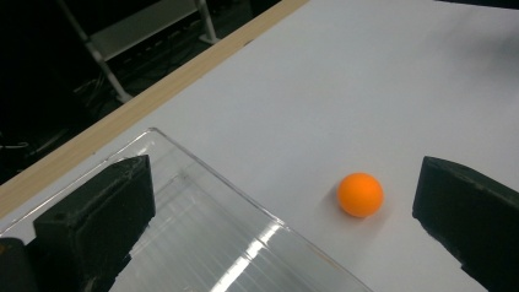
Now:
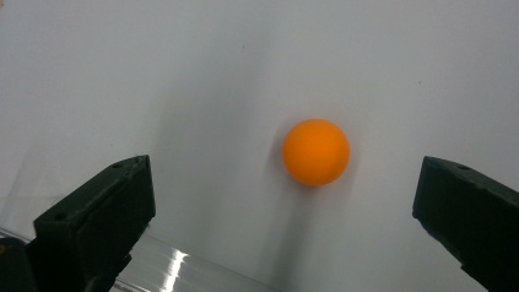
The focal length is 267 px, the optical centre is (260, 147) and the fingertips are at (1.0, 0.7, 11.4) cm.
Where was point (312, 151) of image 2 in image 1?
[358, 188]
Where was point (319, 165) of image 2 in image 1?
[361, 197]
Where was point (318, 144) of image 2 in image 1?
[362, 185]
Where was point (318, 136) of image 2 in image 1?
[363, 181]
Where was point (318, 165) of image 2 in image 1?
[360, 197]
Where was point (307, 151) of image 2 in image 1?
[354, 187]
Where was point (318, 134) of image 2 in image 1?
[364, 180]
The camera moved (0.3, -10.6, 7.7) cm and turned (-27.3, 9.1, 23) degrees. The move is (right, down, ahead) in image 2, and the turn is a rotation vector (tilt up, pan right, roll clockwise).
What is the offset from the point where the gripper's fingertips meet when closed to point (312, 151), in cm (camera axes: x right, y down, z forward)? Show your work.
Match in image 1: (358, 188)
Lens distortion: small
With the camera's turn undone = (358, 188) rotated by (27.3, -9.1, -23) degrees = (300, 26)
Shift in y = 26 - 151 = -125 px
Pixels from centre = 26 - 147 = -121 px
Depth = (focal length × move down - pixels from centre × move ahead) / shift = (267 × (-10.6) - (-121) × 7.7) / (-125) = (-2830.2 - (-931.7)) / (-125) = -1898.5 / (-125) = 15.2 cm
Right of the camera = (x - centre x) × depth / focal length = (312 - 260) × 15.2 / 267 = 3.0 cm
Down from the camera = (y - centre y) × depth / focal length = (151 - 147) × 15.2 / 267 = 0.2 cm
From the fingertips = (right, down, depth) - fingertips = (3.0, 0.2, 15.2) - (1.0, 0.7, 11.4) = (2.0, -0.5, 3.8) cm
Between the fingers? no
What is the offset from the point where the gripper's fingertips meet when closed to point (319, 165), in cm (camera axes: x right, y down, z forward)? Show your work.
Match in image 1: (361, 197)
Lens distortion: small
With the camera's turn undone = (361, 197) rotated by (27.3, -9.1, -23) degrees = (305, 34)
Shift in y = 34 - 165 = -131 px
Pixels from centre = 34 - 147 = -113 px
Depth = (focal length × move down - pixels from centre × move ahead) / shift = (267 × (-10.6) - (-113) × 7.7) / (-131) = (-2830.2 - (-870.1)) / (-131) = -1960.1 / (-131) = 15.0 cm
Right of the camera = (x - centre x) × depth / focal length = (319 - 260) × 15.0 / 267 = 3.3 cm
Down from the camera = (y - centre y) × depth / focal length = (165 - 147) × 15.0 / 267 = 1.0 cm
From the fingertips = (right, down, depth) - fingertips = (3.3, 1.0, 15.0) - (1.0, 0.7, 11.4) = (2.3, 0.3, 3.6) cm
Between the fingers? no
